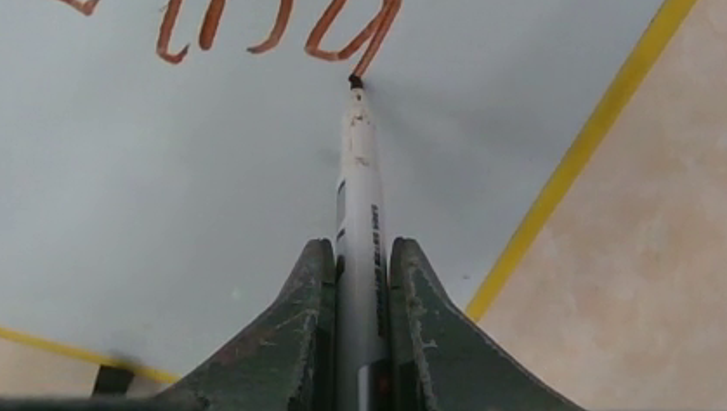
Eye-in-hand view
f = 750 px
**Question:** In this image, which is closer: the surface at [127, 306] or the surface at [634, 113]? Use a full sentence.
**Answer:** The surface at [127, 306] and the surface at [634, 113] differ in depth, and the closer of them is the surface at [127, 306].

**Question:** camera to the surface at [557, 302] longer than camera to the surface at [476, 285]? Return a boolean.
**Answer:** true

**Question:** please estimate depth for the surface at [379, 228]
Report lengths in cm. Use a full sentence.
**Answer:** The photo places the surface at [379, 228] at a depth of 14.3cm.

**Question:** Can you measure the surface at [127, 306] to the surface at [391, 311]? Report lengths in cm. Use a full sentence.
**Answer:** A straight line from the surface at [127, 306] to the surface at [391, 311] would be 18.8cm long.

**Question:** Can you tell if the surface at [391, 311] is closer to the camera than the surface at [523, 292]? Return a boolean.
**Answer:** true

